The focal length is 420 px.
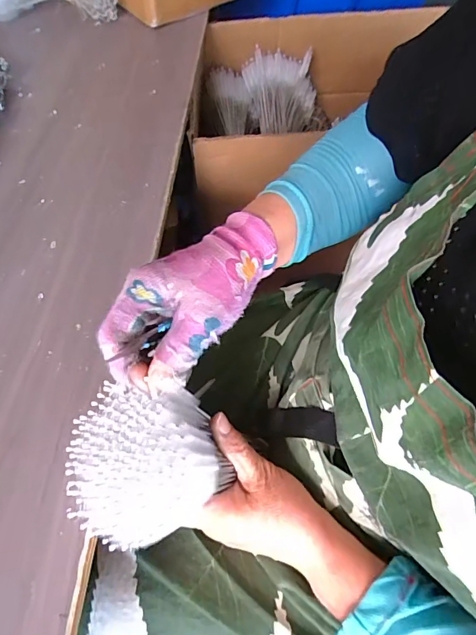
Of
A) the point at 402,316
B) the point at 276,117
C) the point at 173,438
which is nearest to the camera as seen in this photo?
the point at 402,316

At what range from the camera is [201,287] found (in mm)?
263

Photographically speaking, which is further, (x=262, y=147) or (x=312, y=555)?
(x=262, y=147)

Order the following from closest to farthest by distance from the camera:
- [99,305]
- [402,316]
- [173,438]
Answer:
[402,316], [173,438], [99,305]

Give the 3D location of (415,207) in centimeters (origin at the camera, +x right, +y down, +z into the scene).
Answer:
(9.5, -6.0, 23.7)

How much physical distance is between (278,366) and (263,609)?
0.194 m

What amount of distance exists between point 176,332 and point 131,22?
0.618 meters

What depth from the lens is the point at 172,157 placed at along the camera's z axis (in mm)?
486

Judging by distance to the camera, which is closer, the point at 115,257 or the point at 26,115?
the point at 115,257

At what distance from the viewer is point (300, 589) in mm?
330

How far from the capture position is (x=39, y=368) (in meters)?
0.336

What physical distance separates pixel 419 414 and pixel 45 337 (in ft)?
0.982

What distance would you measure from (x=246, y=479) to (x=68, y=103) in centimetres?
49.9

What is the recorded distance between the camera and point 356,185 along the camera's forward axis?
0.329 metres

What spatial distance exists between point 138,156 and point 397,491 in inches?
16.71

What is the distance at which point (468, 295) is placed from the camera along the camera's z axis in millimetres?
212

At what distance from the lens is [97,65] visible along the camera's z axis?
58.6 centimetres

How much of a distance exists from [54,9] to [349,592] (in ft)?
2.729

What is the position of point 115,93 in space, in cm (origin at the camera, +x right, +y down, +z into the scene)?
(-16.5, -29.9, 54.4)

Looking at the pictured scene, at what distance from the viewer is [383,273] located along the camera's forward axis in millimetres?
242

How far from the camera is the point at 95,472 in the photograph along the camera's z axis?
0.271 metres

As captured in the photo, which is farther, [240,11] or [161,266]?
[240,11]

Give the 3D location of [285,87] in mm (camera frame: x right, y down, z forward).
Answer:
(75, -376, 686)
